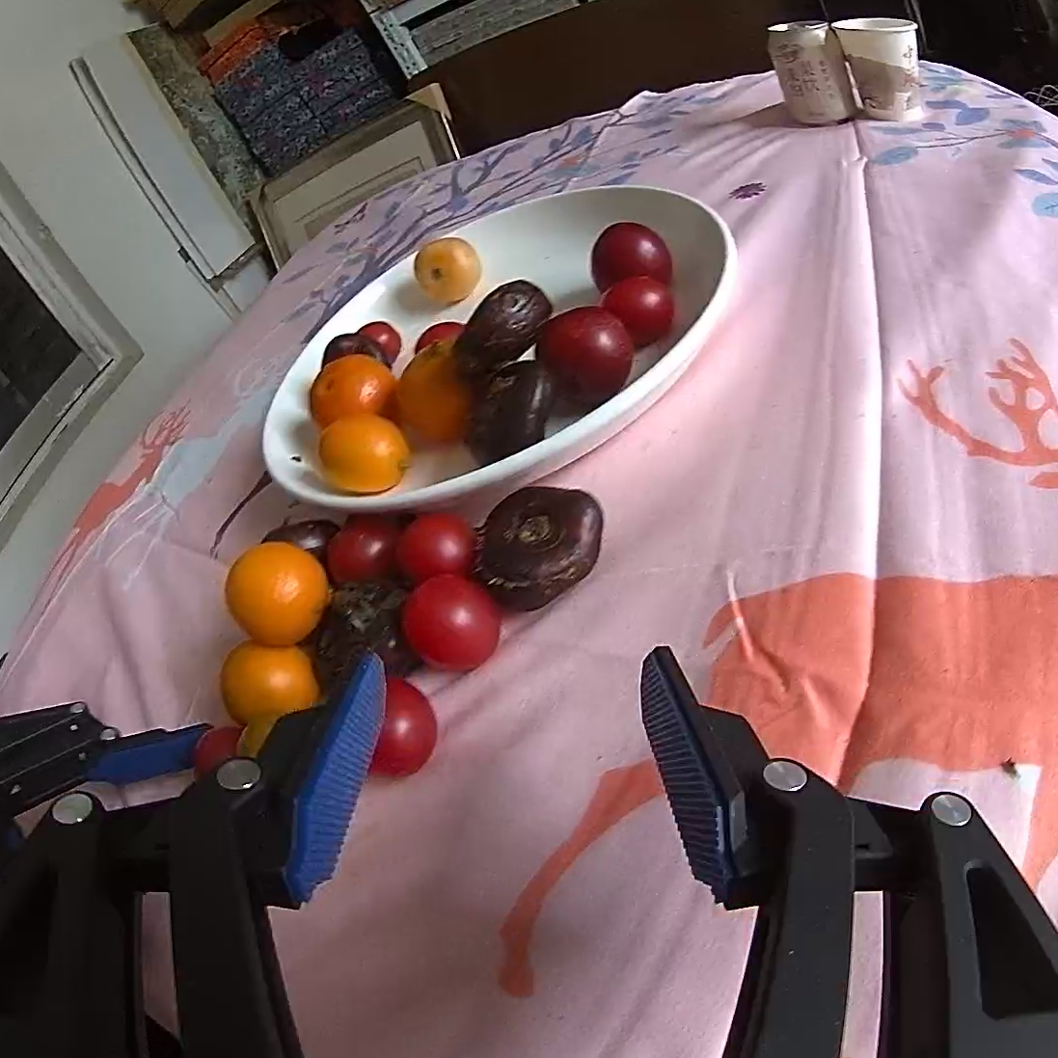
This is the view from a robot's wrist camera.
Q1. The red tomato near (449, 617) to the white plate near (540, 238), how far? Report lengths in cm. No need to be exact. Reply in plain English.
A1. Straight-line distance, the red tomato near (449, 617) to the white plate near (540, 238): 27 centimetres.

Q2. Can you estimate how wide the dark brown fruit near (540, 538) actually is? Report lengths in cm. No need to be exact. Answer in a sentence.
A2. The physical width of the dark brown fruit near (540, 538) comes out to 4 centimetres.

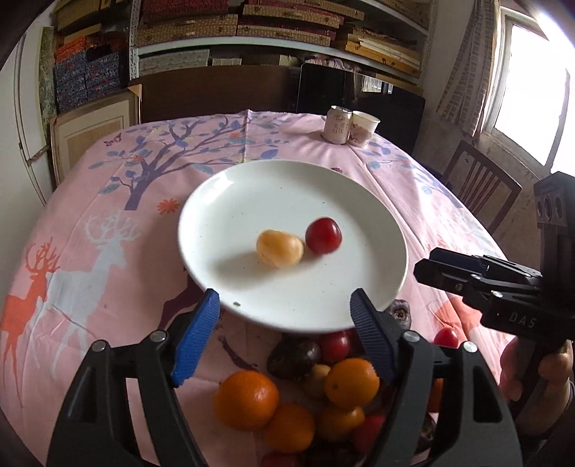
Q3. The yellow fruit near (278, 248) to the paper cup near (364, 124), how far? Report lengths in cm. No need to be exact. Reply in plain English.
A3. Straight-line distance, the yellow fruit near (278, 248) to the paper cup near (364, 124): 45 centimetres.

Q4. Can you estimate how wide the yellow fruit near (278, 248) actually is? Report lengths in cm. No need to be exact. Answer in a sentence.
A4. The physical width of the yellow fruit near (278, 248) comes out to 4 centimetres.

